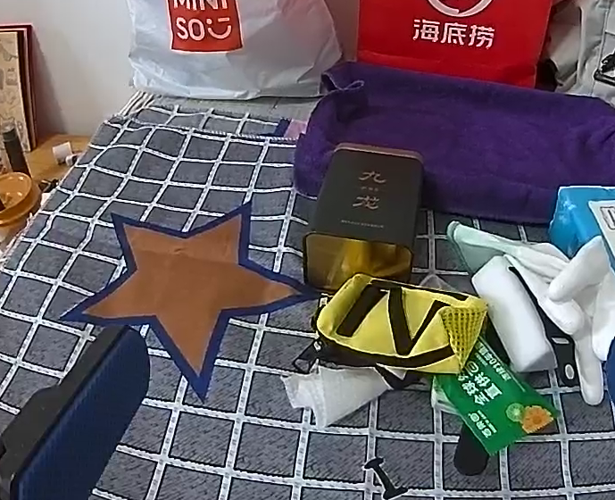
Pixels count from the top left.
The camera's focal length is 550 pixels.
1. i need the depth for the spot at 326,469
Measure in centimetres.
32.3 centimetres
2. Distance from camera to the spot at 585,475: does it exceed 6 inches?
Yes
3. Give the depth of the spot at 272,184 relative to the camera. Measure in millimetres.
523 millimetres
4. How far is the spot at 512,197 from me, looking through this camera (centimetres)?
46.9 centimetres
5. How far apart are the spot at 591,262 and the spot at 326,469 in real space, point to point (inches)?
8.3 inches
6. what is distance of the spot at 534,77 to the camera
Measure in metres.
0.611 metres
